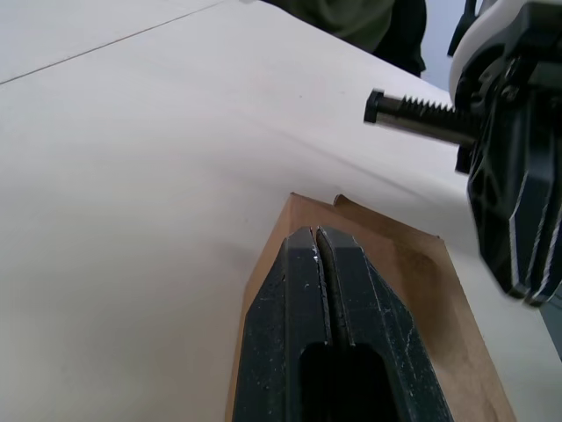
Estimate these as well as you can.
camera range gap the spot at pixel 393,241 over the spot at pixel 543,154:
3.8 cm
camera range gap the spot at pixel 550,180 over the spot at pixel 299,280:
2.4 cm
the spot at pixel 436,131 z distance from camera:
15.0 cm
nearer of the spot at pixel 539,243 and the spot at pixel 516,45:
the spot at pixel 539,243
spatial distance the spot at pixel 393,241 to the spot at pixel 436,131:
5.4 cm
measured distance the spot at pixel 516,45 to the spot at pixel 550,180:
4.8 cm
